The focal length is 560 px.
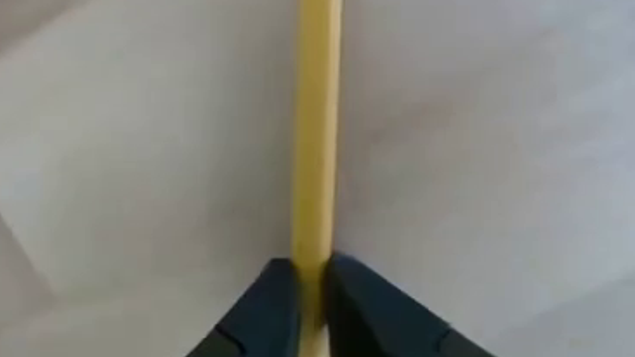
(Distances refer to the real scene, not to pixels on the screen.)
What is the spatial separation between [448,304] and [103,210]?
0.064 metres

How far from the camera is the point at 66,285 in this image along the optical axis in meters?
0.099

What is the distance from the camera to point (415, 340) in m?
0.073

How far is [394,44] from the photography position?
0.307ft

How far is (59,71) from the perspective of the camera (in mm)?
90

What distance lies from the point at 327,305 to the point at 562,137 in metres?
0.048

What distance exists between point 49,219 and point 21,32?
0.108ft

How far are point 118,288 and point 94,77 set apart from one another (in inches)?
1.52

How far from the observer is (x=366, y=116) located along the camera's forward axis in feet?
0.314

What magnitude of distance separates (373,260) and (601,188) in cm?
4.0

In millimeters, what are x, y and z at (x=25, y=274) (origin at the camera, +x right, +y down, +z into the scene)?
(-54, 18, 98)

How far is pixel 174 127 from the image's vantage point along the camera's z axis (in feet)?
0.308

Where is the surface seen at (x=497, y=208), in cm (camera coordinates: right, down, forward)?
(3.0, 0.5, 10.1)

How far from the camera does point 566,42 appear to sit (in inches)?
3.76

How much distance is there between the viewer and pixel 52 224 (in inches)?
3.78

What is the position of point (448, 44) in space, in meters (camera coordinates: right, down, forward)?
(0.021, -0.022, 0.094)

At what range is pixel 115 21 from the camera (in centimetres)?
8.9

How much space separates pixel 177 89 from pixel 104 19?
0.016 meters
